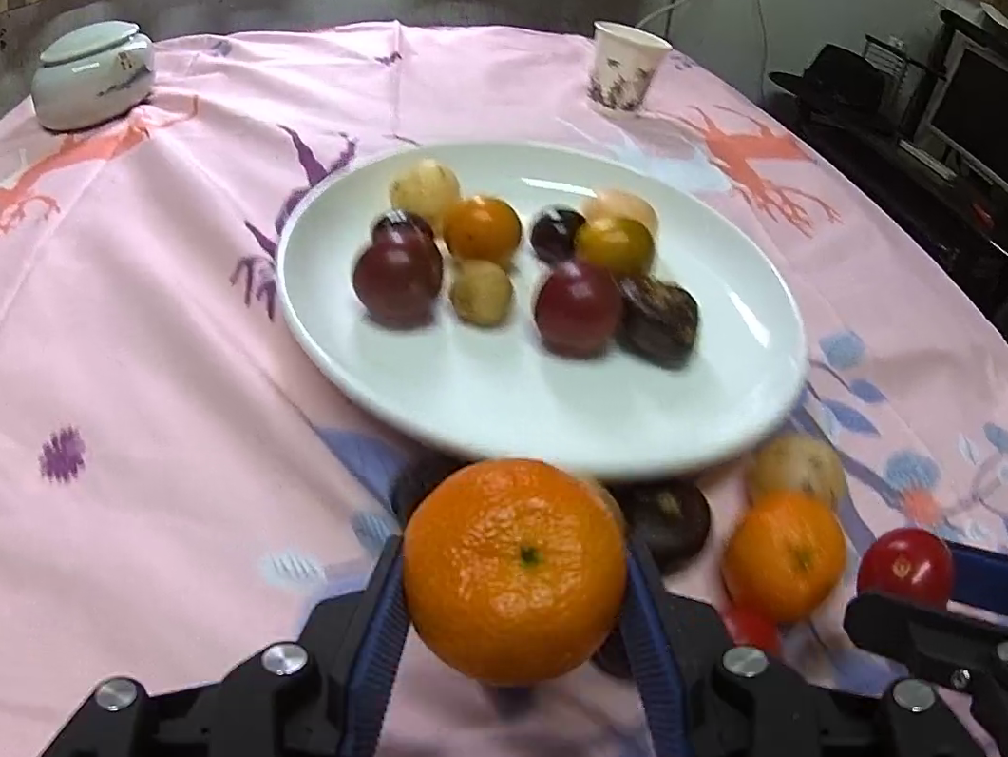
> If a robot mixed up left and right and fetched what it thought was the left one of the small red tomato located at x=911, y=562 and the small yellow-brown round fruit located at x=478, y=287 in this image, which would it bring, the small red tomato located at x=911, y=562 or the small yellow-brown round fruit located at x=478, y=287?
The small red tomato.
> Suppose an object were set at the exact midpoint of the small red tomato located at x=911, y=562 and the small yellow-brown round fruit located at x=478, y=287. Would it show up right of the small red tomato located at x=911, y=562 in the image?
No.
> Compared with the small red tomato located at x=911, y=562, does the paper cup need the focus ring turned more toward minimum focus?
No.
